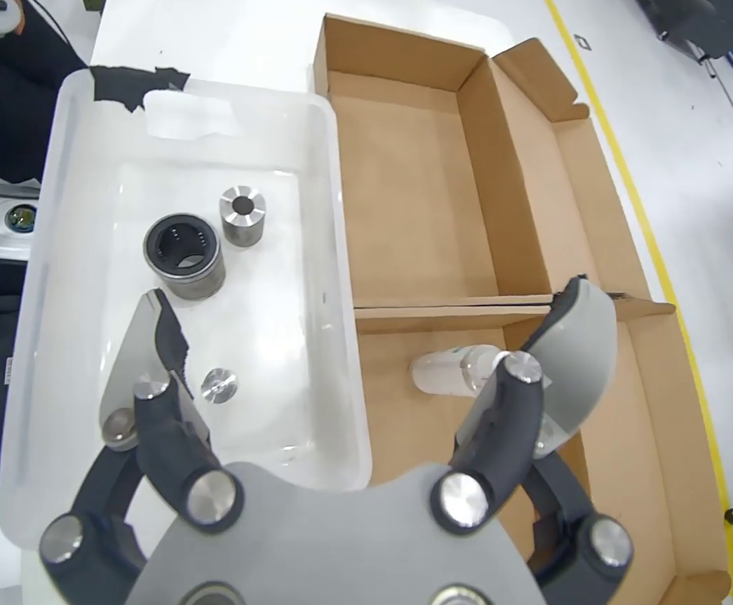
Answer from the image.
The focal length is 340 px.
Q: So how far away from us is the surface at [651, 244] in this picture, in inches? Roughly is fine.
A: 59 inches.
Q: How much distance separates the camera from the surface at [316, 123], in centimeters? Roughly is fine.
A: 27 centimeters.
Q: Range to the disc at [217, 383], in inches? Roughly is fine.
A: 9 inches.
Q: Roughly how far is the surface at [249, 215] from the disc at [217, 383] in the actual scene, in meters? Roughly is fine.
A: 0.13 meters.
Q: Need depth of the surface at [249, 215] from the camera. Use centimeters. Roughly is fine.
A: 27 centimeters.
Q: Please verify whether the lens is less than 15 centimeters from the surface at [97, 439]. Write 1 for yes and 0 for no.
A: 0
